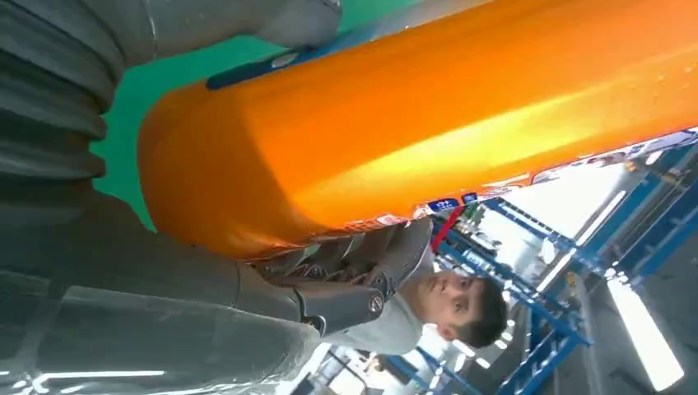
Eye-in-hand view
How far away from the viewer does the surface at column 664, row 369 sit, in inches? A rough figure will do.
It's roughly 98in from the lens.
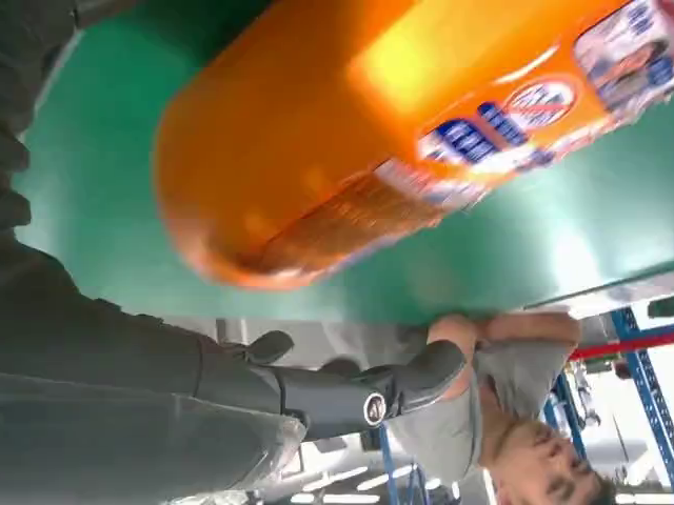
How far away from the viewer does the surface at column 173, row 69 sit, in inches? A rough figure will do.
It's roughly 7in from the lens.
